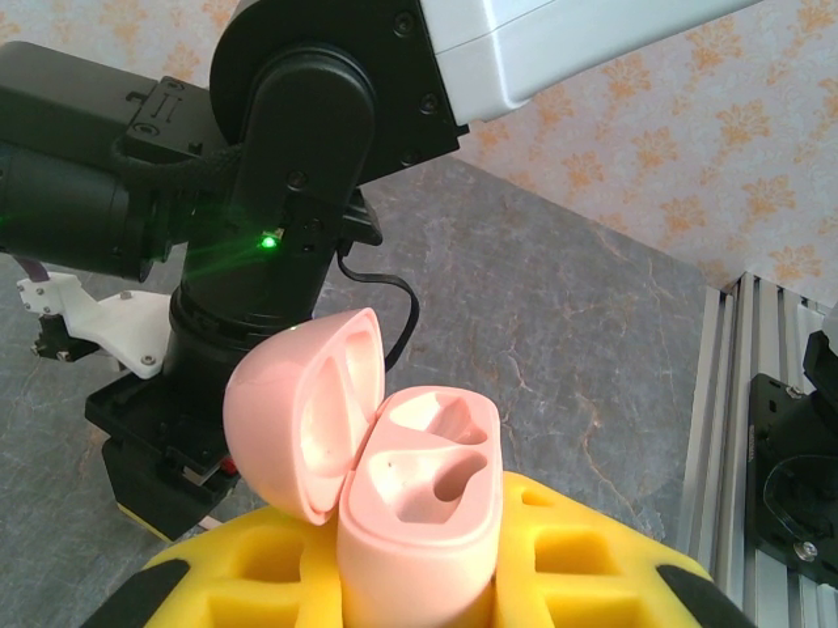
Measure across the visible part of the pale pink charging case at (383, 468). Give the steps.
True span ≈ 3.5 cm
Edge pixels: (238, 468), (502, 468)
Span in the image = 502 - 238 = 264 px
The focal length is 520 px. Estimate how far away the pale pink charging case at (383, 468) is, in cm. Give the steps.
Distance = focal length × true span / span in the image = 520 × 3.5 / 264 = 6.9 cm
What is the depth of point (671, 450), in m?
0.41
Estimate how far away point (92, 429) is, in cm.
32.0
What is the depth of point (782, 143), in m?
0.57
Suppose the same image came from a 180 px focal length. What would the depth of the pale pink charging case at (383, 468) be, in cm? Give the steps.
Distance = focal length × true span / span in the image = 180 × 3.5 / 264 = 2.4 cm
